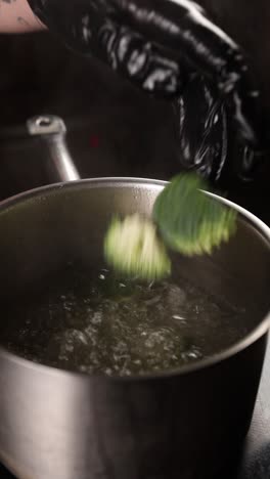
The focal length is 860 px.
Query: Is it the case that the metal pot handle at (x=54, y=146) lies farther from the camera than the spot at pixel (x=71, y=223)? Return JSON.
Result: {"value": true}
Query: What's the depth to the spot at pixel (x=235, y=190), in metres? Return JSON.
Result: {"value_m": 0.963}
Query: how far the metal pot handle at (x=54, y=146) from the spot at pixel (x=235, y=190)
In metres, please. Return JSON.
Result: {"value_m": 0.255}
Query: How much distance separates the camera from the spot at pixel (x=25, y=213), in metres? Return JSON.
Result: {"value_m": 0.622}
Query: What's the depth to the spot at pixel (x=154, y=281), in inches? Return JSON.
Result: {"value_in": 26.5}
